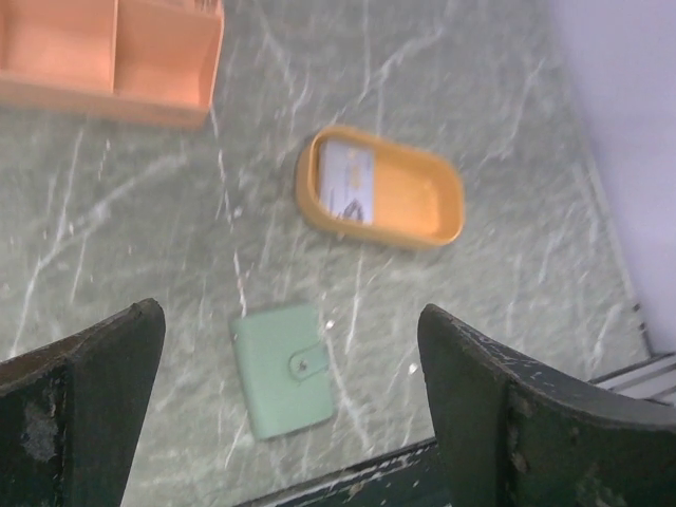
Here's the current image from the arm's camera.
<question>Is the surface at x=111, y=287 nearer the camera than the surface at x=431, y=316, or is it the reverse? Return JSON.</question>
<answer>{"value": "surface at x=431, y=316"}</answer>
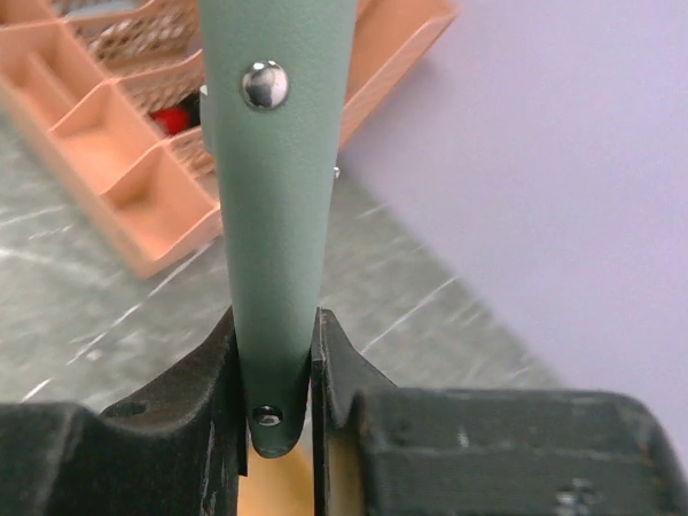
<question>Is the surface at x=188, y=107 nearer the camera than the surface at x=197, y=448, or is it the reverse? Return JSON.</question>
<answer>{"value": "surface at x=197, y=448"}</answer>
